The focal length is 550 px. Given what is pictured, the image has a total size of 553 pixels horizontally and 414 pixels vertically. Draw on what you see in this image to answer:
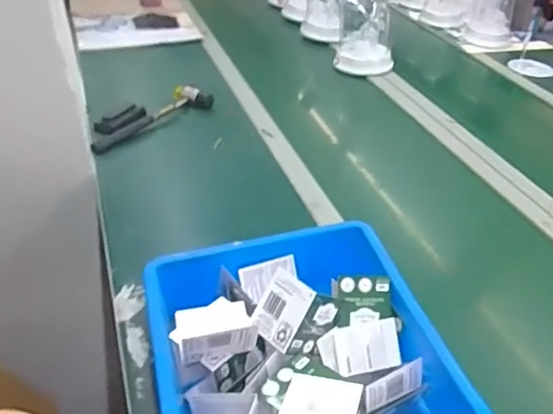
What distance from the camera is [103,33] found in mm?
1615

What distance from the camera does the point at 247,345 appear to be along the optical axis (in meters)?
0.573

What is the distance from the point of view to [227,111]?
1197mm

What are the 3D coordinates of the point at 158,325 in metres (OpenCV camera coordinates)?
(-0.116, 0.123, 0.606)

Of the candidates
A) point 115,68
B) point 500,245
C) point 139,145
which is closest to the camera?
point 139,145

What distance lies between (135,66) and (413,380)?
1.137 metres

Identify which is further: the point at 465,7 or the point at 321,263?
the point at 465,7

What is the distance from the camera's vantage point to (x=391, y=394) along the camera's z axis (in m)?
0.549

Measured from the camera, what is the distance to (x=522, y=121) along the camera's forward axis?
1.580 metres

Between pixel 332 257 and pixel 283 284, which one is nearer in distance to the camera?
pixel 283 284

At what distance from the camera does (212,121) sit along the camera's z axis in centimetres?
117.2

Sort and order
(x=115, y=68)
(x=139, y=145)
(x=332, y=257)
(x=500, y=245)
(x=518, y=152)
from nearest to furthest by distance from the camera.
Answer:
(x=332, y=257)
(x=139, y=145)
(x=500, y=245)
(x=115, y=68)
(x=518, y=152)

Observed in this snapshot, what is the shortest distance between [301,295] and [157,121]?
2.239 feet

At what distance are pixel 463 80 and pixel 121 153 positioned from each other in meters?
1.150

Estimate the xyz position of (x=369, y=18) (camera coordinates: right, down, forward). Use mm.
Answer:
(233, -468, 1355)

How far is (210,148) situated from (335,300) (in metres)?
0.554

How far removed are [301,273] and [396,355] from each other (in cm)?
17.1

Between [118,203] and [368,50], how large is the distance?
0.735 meters

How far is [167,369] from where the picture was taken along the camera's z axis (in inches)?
21.24

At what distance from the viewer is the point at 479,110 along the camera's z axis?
1.739 m

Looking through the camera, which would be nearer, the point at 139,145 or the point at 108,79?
the point at 139,145

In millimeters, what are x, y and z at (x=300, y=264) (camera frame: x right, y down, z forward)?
(33, 73, 712)

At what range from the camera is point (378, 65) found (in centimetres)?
134.3
